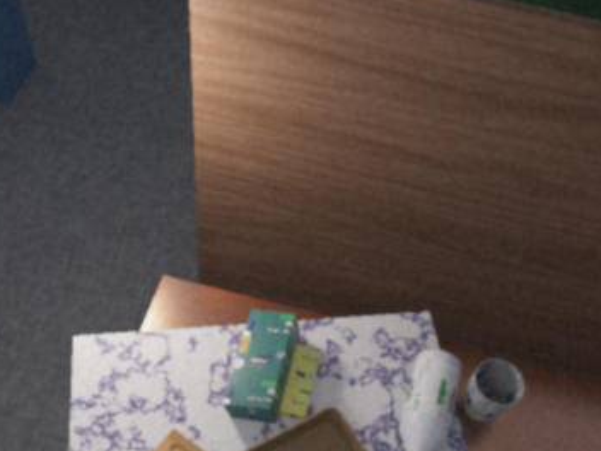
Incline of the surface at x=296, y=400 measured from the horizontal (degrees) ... 0 degrees
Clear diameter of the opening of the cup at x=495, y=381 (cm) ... 7.0 centimetres
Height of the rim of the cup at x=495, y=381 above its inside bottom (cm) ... 8.5 centimetres
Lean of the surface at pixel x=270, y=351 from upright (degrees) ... 74 degrees
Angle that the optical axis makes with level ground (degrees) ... 51 degrees
